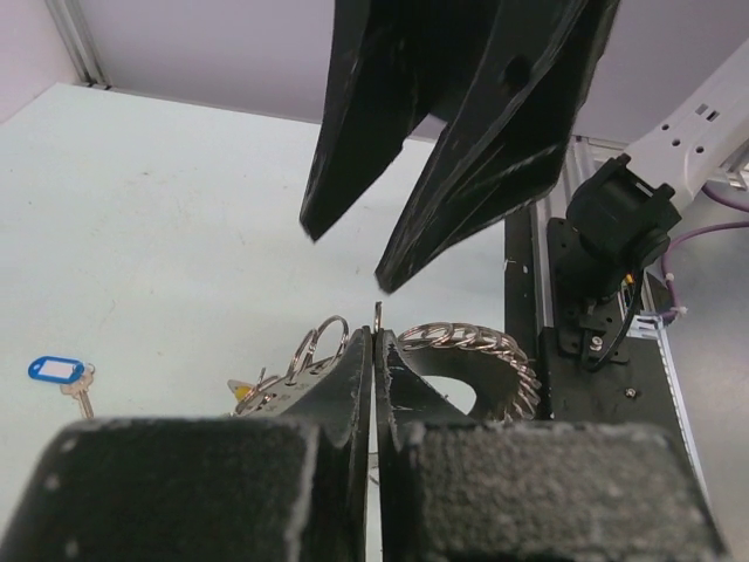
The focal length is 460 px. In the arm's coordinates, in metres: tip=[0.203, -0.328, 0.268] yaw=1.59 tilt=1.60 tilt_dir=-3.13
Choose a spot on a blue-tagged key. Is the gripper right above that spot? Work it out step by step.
Blue-tagged key: at (50, 369)
Where the gripper would land: (356, 531)
Offset right in the picture ~ -0.278 m
Offset up in the picture ~ 0.127 m
Picture right, in the arm's axes = (cos(yaw), sin(yaw)) = (cos(1.59), sin(1.59)) = (-0.019, 1.000)
Picture up, in the arm's axes = (-sin(yaw), cos(yaw)) = (-1.000, -0.019)
Move = offset right * picture right + offset up * picture up = -0.278 * (-0.019, 1.000) + 0.127 * (-1.000, -0.019) = (-0.122, -0.280) m
New position = tip + move = (0.203, -0.328) + (-0.122, -0.280) = (0.081, -0.608) m
Length of the move = sqrt((-0.122)**2 + (-0.280)**2) = 0.305 m
Lined up (within 0.02 m)? 0.305 >= 0.02, so no
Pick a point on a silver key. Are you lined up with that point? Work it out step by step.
Silver key: at (76, 389)
Where the gripper would land: (356, 531)
Offset right in the picture ~ -0.248 m
Offset up in the picture ~ 0.109 m
Picture right, in the arm's axes = (cos(yaw), sin(yaw)) = (cos(1.59), sin(1.59)) = (-0.019, 1.000)
Picture up, in the arm's axes = (-sin(yaw), cos(yaw)) = (-1.000, -0.019)
Move = offset right * picture right + offset up * picture up = -0.248 * (-0.019, 1.000) + 0.109 * (-1.000, -0.019) = (-0.104, -0.250) m
New position = tip + move = (0.203, -0.328) + (-0.104, -0.250) = (0.099, -0.578) m
Length of the move = sqrt((-0.104)**2 + (-0.250)**2) = 0.271 m
Lined up (within 0.02 m)? 0.271 >= 0.02, so no
